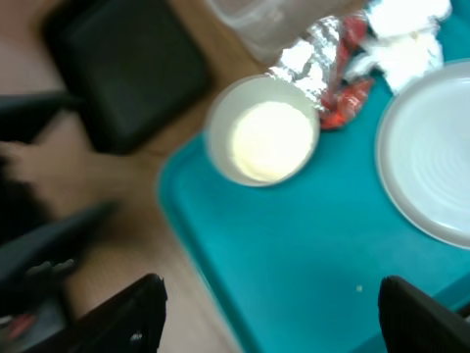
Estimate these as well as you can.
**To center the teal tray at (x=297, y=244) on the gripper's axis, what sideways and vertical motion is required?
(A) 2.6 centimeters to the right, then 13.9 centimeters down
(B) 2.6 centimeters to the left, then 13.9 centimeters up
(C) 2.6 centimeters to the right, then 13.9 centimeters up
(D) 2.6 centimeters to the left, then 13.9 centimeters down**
(A)

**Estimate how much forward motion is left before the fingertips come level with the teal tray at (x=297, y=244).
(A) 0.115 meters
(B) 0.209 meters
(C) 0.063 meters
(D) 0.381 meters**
(B)

